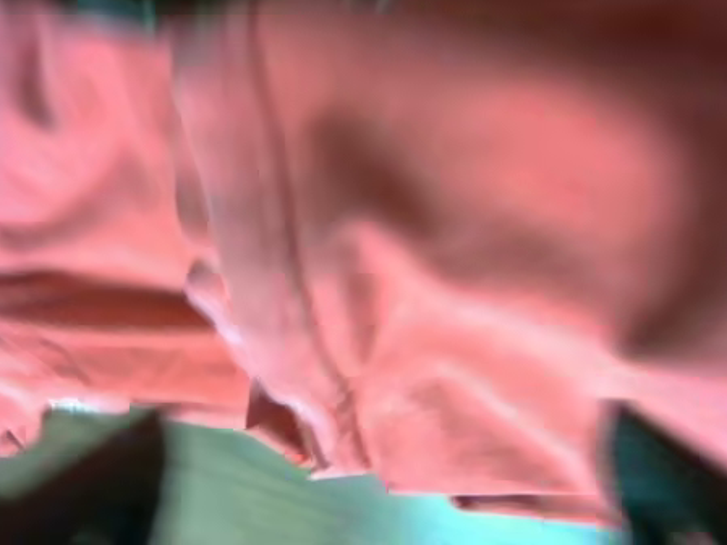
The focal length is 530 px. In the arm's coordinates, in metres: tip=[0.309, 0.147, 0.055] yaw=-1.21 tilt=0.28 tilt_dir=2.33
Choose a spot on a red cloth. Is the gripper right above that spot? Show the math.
Red cloth: at (436, 287)
Spot straight below the gripper: (446, 258)
Gap right in the image: about -0.002 m
Gap up in the image: about -0.009 m
Image right, in the arm's axes = (cos(yaw), sin(yaw)) = (cos(-1.21), sin(-1.21)) = (0.353, -0.936)
Image up, in the arm's axes = (-sin(yaw), cos(yaw)) = (0.936, 0.353)
Move = gap right * image right + gap up * image up = -0.002 * (0.353, -0.936) + (-0.009) * (0.936, 0.353) = (-0.009, -0.001) m
Target = tip + move = (0.309, 0.147) + (-0.009, -0.001) = (0.300, 0.146) m
Length of the move = sqrt((-0.009)^2 + (-0.001)^2) = 0.009 m
Lined up (within 0.02 m)? 0.009 < 0.02, so yes
